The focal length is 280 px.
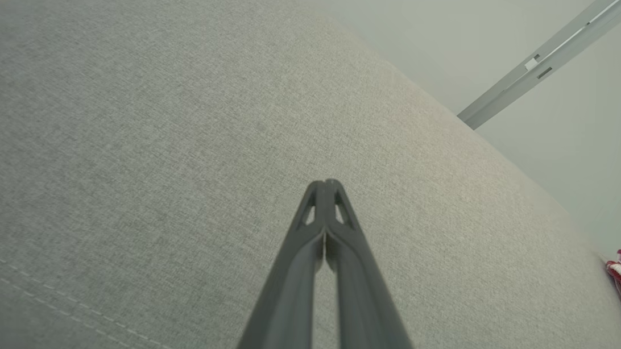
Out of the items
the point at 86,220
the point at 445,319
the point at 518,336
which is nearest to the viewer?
the point at 86,220

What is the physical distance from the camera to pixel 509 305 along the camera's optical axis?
253mm

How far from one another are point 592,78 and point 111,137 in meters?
0.936

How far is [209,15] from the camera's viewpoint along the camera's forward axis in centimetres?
27.4

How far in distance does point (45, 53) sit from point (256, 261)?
192mm

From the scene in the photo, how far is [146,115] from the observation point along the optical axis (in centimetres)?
18.2

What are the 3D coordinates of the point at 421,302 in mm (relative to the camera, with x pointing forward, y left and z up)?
(211, -86, -99)

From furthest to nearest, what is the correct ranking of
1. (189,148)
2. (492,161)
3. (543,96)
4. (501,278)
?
(543,96)
(492,161)
(501,278)
(189,148)

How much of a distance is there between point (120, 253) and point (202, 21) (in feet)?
0.728

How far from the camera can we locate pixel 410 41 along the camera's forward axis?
0.690 meters

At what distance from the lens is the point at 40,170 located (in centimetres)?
14.2

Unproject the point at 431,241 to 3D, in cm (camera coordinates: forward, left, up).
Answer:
(24.5, -10.9, -6.0)

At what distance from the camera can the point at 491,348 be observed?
220mm

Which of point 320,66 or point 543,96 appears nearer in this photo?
point 320,66

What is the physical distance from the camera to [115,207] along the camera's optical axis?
0.150 meters

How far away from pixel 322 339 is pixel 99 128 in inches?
7.35

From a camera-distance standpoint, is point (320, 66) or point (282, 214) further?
point (320, 66)

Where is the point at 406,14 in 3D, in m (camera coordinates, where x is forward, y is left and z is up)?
(0.654, -0.233, 0.387)

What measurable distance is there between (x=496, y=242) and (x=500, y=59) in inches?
22.71

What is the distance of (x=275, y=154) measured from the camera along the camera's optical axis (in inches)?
8.39

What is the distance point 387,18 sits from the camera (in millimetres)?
673

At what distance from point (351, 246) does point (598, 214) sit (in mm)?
1185

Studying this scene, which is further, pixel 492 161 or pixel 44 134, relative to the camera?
pixel 492 161
